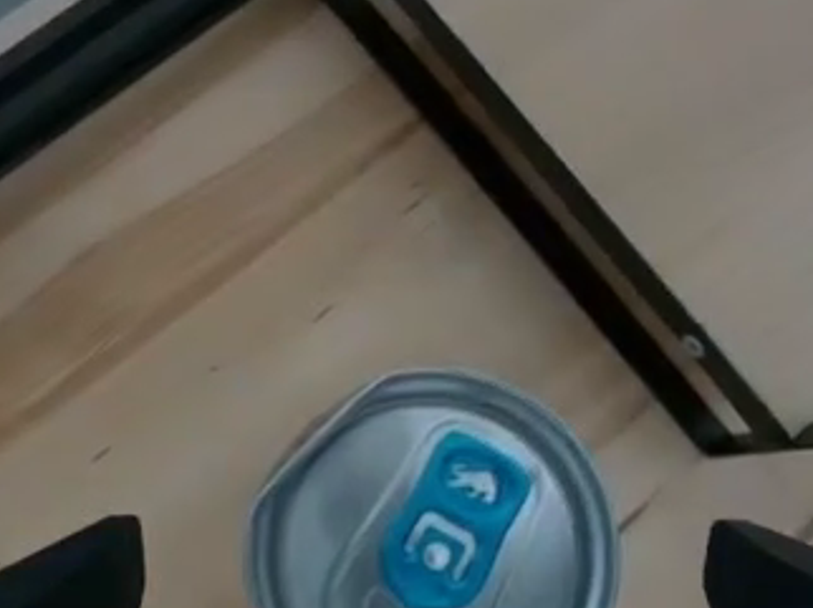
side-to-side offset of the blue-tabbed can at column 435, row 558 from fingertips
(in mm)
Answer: left 1
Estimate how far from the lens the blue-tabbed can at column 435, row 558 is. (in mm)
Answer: 111
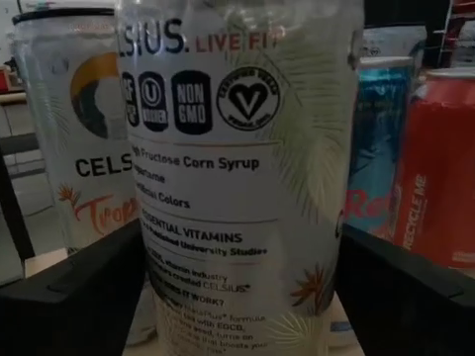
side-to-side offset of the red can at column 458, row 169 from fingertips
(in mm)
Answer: right 123
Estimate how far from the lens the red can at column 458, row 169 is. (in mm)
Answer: 172
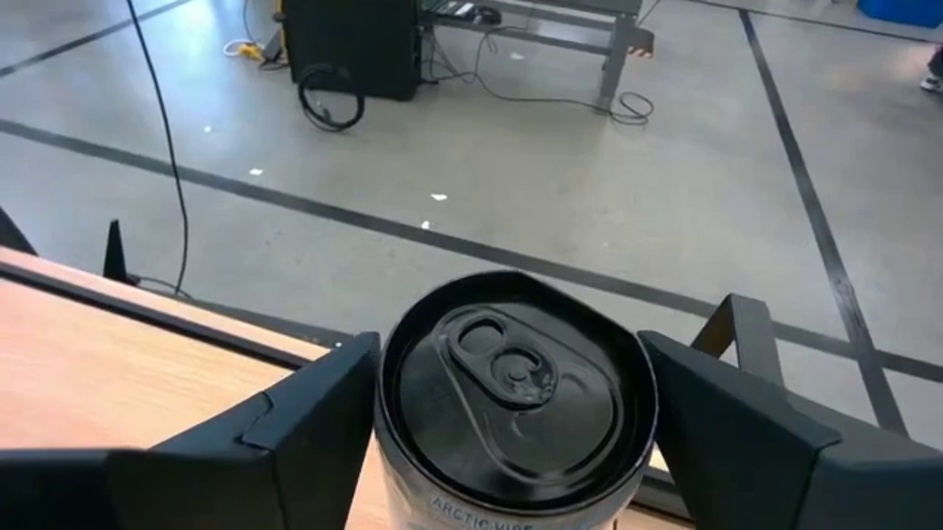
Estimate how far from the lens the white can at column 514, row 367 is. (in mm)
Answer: 96
